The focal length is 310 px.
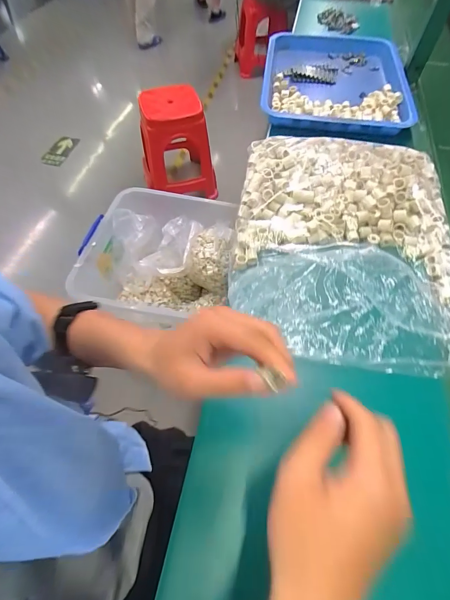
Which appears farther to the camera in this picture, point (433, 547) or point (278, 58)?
point (278, 58)

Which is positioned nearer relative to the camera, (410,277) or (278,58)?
(410,277)

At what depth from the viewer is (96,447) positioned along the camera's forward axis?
329mm

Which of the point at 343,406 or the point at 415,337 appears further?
the point at 415,337

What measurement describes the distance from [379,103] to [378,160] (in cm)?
26.5

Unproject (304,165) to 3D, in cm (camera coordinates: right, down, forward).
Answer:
(13.7, -23.1, 54.2)

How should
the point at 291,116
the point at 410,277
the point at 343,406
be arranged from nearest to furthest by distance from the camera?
the point at 343,406 < the point at 410,277 < the point at 291,116

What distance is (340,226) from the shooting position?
20.89 inches

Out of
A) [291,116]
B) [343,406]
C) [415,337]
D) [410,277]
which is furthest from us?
[291,116]

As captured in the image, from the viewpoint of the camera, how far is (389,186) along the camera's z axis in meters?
0.53

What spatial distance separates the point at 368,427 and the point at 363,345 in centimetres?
24.7

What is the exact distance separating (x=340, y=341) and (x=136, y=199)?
36.51 inches

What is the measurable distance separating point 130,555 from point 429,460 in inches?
15.57

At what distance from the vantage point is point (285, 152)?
55.5cm

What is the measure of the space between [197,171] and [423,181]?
1.59 m

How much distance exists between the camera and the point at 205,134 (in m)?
1.45

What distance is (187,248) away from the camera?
3.541 feet

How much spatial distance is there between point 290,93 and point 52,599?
96.1 centimetres

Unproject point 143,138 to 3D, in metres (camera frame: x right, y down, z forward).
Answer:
(-0.364, -0.723, 1.410)

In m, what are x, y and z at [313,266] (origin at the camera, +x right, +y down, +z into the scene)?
(0.141, -0.053, 0.500)

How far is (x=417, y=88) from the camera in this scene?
82.5cm

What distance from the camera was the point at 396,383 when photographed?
1.351 ft

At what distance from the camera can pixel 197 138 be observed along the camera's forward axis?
1.48 metres
